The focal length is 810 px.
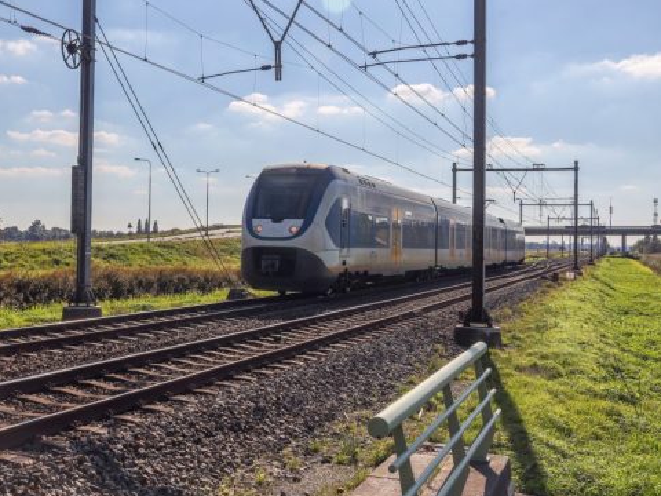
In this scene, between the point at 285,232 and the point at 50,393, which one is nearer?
the point at 50,393

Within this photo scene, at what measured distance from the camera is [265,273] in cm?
2087

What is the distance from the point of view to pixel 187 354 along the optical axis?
10994mm

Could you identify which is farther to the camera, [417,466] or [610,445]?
[610,445]

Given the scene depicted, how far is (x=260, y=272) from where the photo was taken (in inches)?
823

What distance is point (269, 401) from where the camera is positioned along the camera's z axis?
8397 mm

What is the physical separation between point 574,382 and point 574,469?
4074mm

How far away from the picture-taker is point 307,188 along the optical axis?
20.7m

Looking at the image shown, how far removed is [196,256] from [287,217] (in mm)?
41478

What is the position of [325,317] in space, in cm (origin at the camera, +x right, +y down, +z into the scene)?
(-10, 138, 1623)

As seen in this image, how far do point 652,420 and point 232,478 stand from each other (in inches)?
194

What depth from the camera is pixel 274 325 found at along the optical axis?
13.9 m

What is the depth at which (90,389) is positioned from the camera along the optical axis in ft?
28.5

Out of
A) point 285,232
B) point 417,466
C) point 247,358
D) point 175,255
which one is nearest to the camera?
point 417,466

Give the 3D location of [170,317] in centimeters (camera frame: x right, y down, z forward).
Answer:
(-311, 135, 1558)

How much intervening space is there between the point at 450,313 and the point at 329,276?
3800 millimetres

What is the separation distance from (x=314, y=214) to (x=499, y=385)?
431 inches

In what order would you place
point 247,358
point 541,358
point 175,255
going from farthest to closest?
point 175,255, point 541,358, point 247,358

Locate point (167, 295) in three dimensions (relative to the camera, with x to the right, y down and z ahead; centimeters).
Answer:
(-505, 147, 2484)

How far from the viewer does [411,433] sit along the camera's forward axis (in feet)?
24.3

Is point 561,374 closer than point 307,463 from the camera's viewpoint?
No

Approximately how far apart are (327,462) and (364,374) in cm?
399

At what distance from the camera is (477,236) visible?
14759mm
